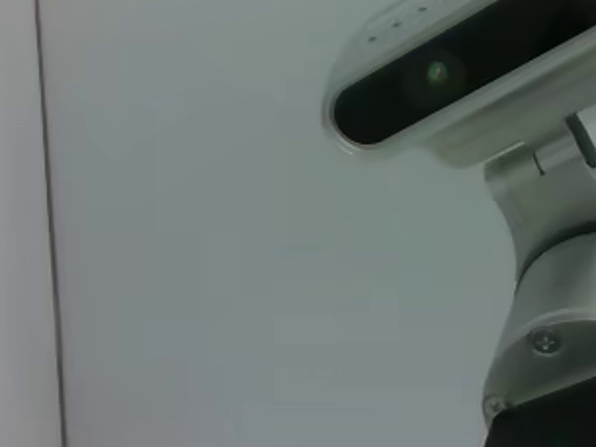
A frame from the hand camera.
**Question:** How far is pixel column 174, row 434 from me, looking through this camera?
**Answer:** around 804 millimeters

**Question:** How far is pixel column 372, row 272 from me, looking through this camera?
**Answer:** around 757 millimeters

**Question:** How far is pixel column 235, row 71 from me, looking through this camera?
**Answer:** around 770 millimeters

**Question:** How far is pixel column 204, row 340 from me, looking through this camera?
**Answer:** around 793 millimeters

